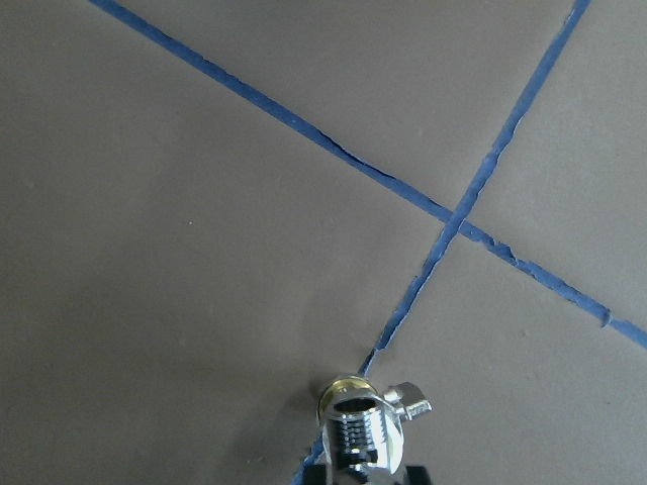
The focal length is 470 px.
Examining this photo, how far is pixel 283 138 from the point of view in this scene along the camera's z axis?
0.33m

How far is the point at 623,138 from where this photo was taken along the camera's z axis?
13.53 inches

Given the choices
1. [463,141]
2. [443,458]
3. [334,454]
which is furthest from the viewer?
[463,141]

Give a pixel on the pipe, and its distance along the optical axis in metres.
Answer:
(359,434), 0.215 metres

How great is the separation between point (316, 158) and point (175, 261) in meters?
0.12

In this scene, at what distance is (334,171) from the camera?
0.33m

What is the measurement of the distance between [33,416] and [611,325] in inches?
15.60

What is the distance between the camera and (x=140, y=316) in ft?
1.03

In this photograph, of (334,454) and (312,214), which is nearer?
(334,454)

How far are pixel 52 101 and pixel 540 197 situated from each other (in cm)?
35.3

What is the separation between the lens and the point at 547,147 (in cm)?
34.0

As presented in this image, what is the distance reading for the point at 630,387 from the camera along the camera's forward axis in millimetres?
324

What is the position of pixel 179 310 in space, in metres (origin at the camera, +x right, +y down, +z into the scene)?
(-0.098, 0.047, 0.316)

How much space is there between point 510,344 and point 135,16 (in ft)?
1.16

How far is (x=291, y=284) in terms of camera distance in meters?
0.32

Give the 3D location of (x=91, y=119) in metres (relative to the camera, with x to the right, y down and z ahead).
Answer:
(-0.164, -0.085, 0.327)

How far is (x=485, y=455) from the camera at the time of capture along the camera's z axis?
1.032 feet

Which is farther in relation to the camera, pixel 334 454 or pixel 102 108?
pixel 102 108
